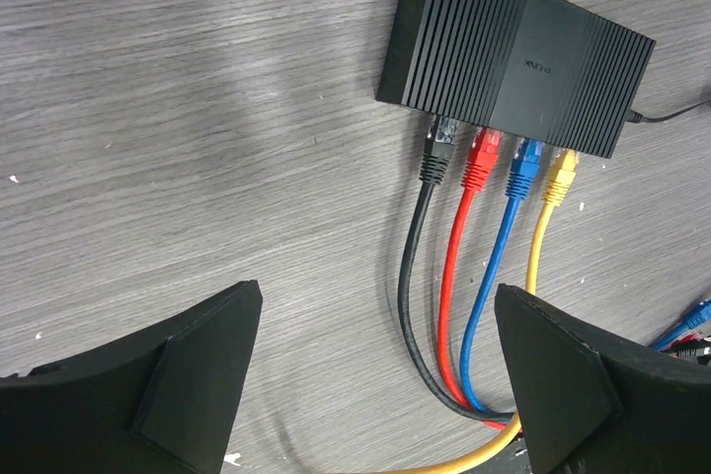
Q: Relative to where the hand is now, is the yellow plug left or right?
A: Right
Q: How far is the yellow plug beyond where the jaws currently end, along the gripper axis? A rough figure will do.
A: Around 11 cm
